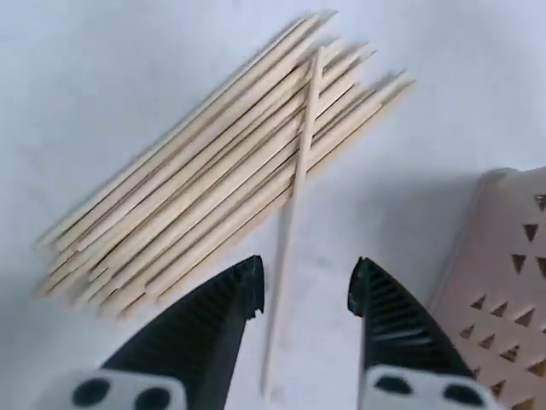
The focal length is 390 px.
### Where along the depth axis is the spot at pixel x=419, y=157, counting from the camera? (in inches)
About 9.5 in.

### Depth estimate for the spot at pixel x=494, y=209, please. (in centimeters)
About 21.8 cm.

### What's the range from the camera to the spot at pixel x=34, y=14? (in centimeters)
About 21.7 cm.

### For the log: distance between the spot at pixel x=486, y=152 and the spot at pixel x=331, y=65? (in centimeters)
About 11.1 cm.

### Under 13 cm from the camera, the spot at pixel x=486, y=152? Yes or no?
No.

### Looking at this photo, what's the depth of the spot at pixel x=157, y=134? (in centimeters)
About 22.3 cm.

